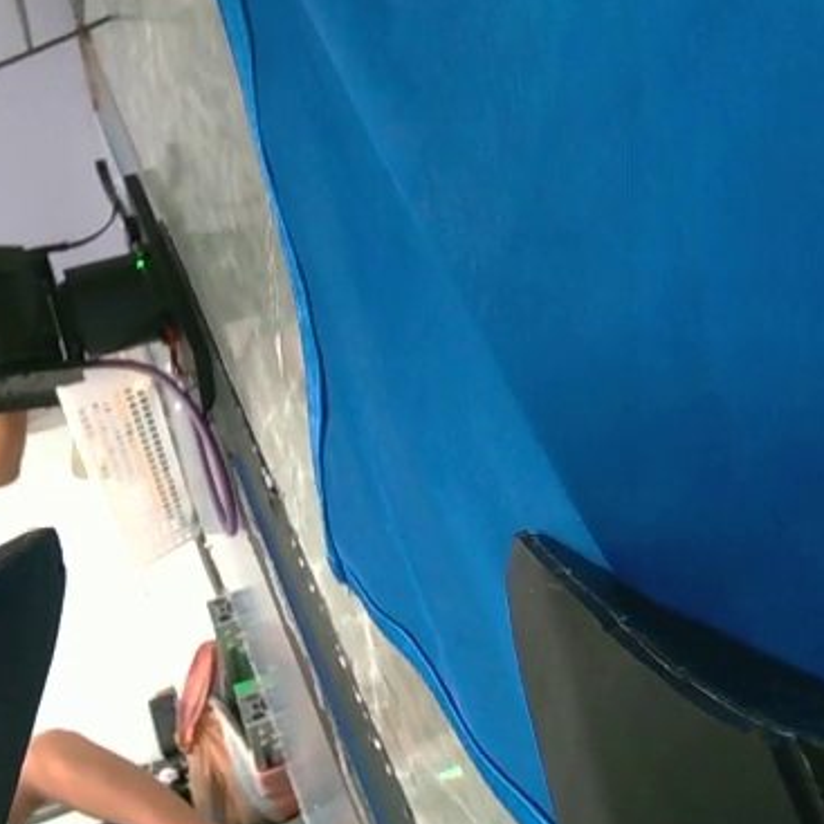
Need the left-right offset of the blue cloth at (643, 189) wrt the fingertips. Give it in cm.
Answer: For the blue cloth at (643, 189): 4 centimeters right.
In this picture, how far from the camera is the blue cloth at (643, 189)? Give it in cm.
Answer: It's about 9 centimeters away.
